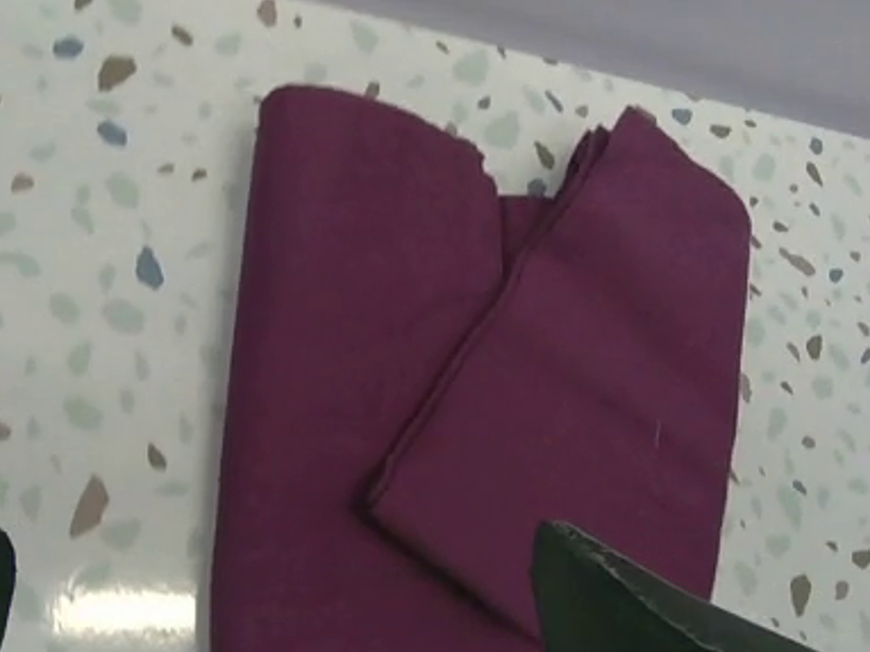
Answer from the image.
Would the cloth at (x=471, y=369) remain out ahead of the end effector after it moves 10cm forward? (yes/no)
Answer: Yes
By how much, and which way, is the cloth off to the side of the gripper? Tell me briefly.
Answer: About 8.1cm to the right, I think.
